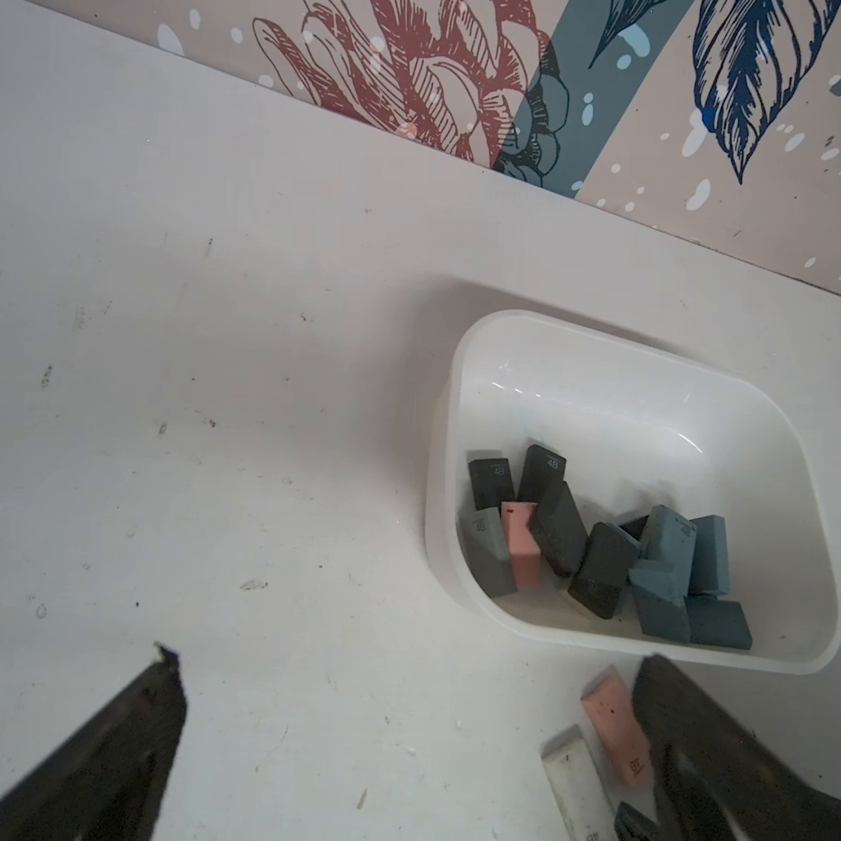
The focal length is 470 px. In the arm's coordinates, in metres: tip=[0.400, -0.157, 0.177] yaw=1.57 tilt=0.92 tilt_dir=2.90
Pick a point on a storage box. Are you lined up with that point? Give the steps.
Storage box: at (605, 338)
Where the gripper would land, going straight down: (303, 651)
Gap right in the picture: about 0.160 m
Gap up in the picture: about 0.160 m
Picture right, in the arm's axes = (cos(yaw), sin(yaw)) = (cos(1.57), sin(1.57)) = (0.001, 1.000)
Picture up, in the arm's axes = (-sin(yaw), cos(yaw)) = (-1.000, 0.001)
Move = gap right * picture right + gap up * picture up = 0.160 * (0.001, 1.000) + 0.160 * (-1.000, 0.001) = (-0.160, 0.160) m
Target = tip + move = (0.400, -0.157) + (-0.160, 0.160) = (0.240, 0.003) m
Length of the move = sqrt((-0.160)^2 + 0.160^2) = 0.226 m
Lined up (within 0.02 m)? 0.226 >= 0.02, so no
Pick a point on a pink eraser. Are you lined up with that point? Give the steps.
Pink eraser: at (614, 729)
Where the gripper would land, going straight down: (303, 651)
Gap right in the picture: about 0.172 m
Gap up in the picture: about -0.039 m
Picture right, in the arm's axes = (cos(yaw), sin(yaw)) = (cos(1.57), sin(1.57)) = (0.001, 1.000)
Picture up, in the arm's axes = (-sin(yaw), cos(yaw)) = (-1.000, 0.001)
Move = gap right * picture right + gap up * picture up = 0.172 * (0.001, 1.000) + (-0.039) * (-1.000, 0.001) = (0.039, 0.172) m
Target = tip + move = (0.400, -0.157) + (0.039, 0.172) = (0.439, 0.015) m
Length of the move = sqrt(0.039^2 + 0.172^2) = 0.176 m
Lined up (within 0.02 m)? 0.176 >= 0.02, so no
